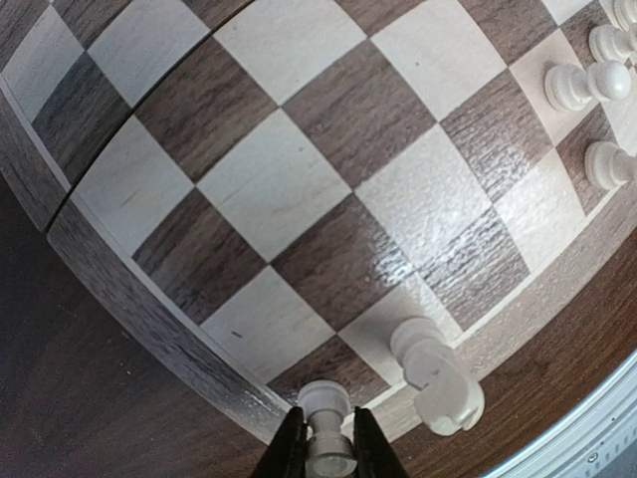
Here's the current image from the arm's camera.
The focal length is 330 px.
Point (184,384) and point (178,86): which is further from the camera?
Point (184,384).
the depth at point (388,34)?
7.7 cm.
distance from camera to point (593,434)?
16.6 cm.
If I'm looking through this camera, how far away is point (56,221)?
8.4 cm.
